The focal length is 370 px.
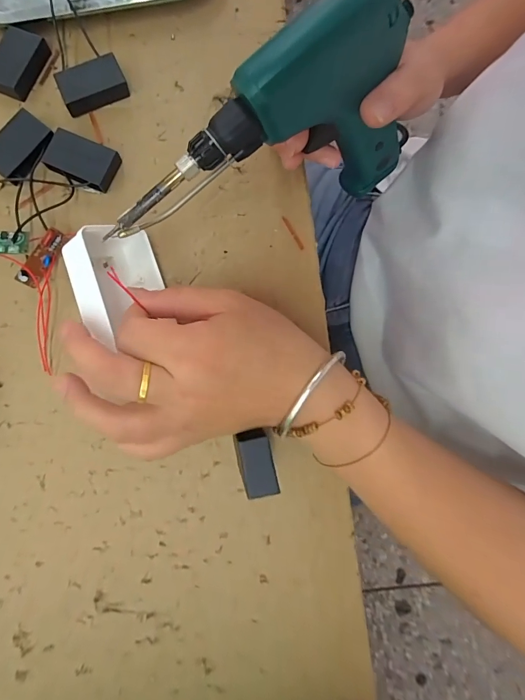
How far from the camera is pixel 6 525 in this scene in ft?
0.801

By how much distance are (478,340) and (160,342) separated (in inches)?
6.52

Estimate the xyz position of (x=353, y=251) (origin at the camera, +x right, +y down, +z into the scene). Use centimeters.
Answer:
(8.1, -9.9, 35.4)

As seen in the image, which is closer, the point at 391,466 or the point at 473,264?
the point at 473,264

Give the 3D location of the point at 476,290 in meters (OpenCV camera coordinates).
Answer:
(0.111, -0.039, 0.220)

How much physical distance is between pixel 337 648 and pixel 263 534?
0.235ft

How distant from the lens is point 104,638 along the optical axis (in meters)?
0.258

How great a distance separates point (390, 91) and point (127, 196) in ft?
0.587

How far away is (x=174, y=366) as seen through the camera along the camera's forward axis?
0.578 ft

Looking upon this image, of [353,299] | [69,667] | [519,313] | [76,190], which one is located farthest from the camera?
[353,299]

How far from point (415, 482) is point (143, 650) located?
0.187 metres

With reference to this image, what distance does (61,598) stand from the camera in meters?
0.253

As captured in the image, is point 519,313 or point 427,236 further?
point 427,236

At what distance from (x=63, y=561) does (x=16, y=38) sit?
0.363m

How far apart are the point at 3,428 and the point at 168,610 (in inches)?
5.95

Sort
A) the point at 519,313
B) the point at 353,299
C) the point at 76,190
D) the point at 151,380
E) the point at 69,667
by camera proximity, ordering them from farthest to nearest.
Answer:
the point at 353,299 → the point at 69,667 → the point at 76,190 → the point at 519,313 → the point at 151,380

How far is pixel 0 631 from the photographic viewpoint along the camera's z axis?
24.9 centimetres

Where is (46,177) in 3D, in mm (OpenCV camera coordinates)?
(-159, -127, 229)

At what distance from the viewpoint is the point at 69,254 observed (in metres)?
0.195

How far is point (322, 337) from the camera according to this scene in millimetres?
271

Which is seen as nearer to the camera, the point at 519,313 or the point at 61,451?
the point at 519,313

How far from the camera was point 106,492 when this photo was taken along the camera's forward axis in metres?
0.253

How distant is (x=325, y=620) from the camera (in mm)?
280
